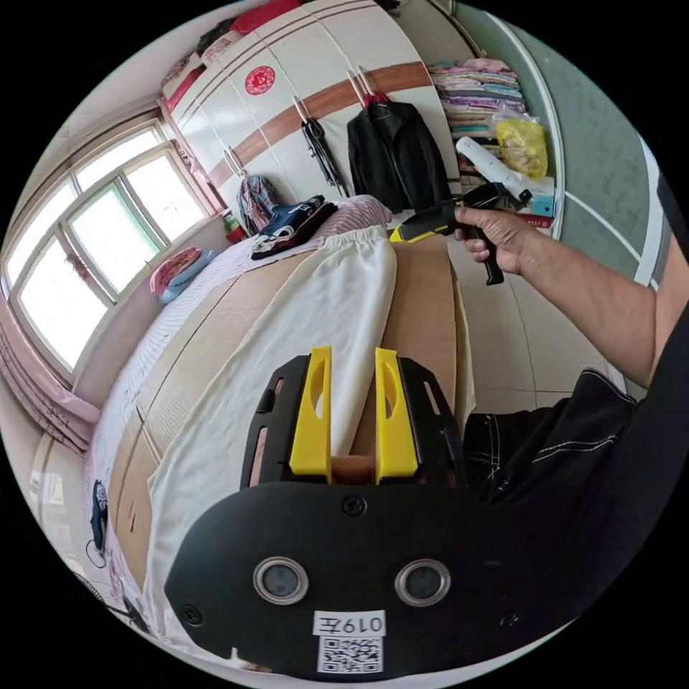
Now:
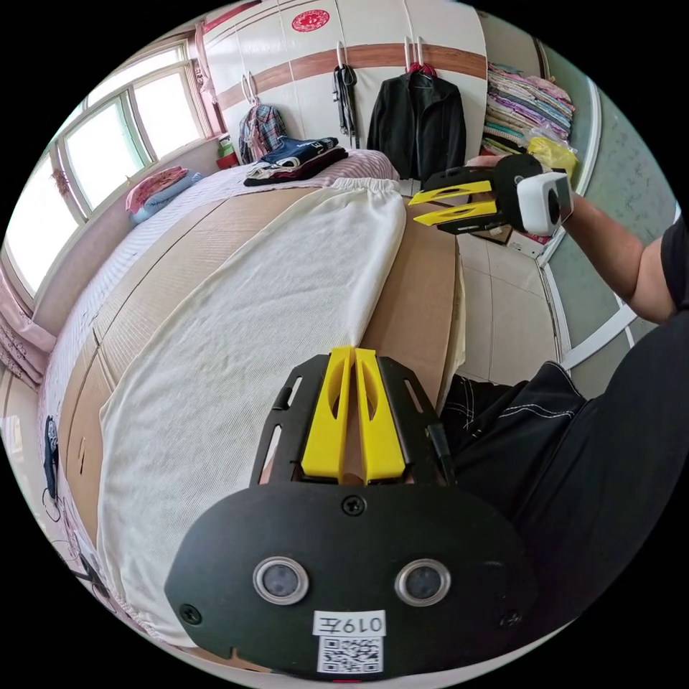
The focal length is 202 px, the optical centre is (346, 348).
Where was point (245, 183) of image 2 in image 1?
[252, 257]
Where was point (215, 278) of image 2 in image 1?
[234, 359]
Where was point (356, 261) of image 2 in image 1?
[353, 322]
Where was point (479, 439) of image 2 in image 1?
[504, 486]
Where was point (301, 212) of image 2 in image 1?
[300, 281]
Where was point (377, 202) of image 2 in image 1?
[365, 254]
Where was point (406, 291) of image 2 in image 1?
[405, 342]
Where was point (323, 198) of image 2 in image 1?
[317, 262]
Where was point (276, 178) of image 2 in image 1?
[277, 248]
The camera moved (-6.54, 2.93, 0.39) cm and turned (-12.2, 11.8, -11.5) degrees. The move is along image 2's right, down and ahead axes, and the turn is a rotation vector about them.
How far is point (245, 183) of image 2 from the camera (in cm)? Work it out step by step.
Match in image 1: (252, 257)
Lens distortion: too large to triangulate
Estimated depth ~ 80.8 cm
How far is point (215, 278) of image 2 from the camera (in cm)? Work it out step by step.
Match in image 1: (234, 359)
Lens distortion: too large to triangulate
Estimated depth ~ 37.3 cm
